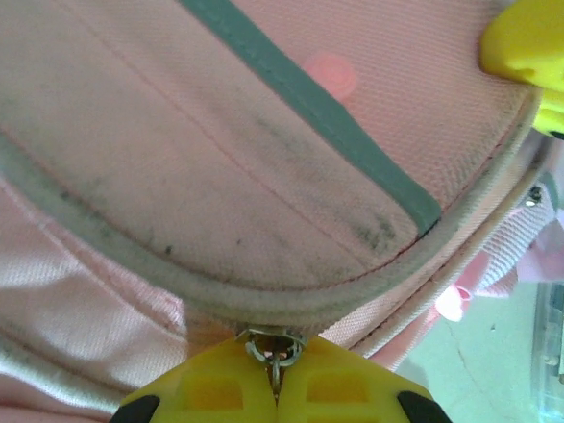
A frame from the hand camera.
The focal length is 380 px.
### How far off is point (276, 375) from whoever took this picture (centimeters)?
around 7.0 cm

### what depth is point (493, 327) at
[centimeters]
around 29.7 cm

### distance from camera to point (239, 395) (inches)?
around 2.8 in

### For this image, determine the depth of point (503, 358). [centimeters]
around 29.7 cm

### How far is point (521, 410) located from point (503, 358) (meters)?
around 0.042 m

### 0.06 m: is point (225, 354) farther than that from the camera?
yes

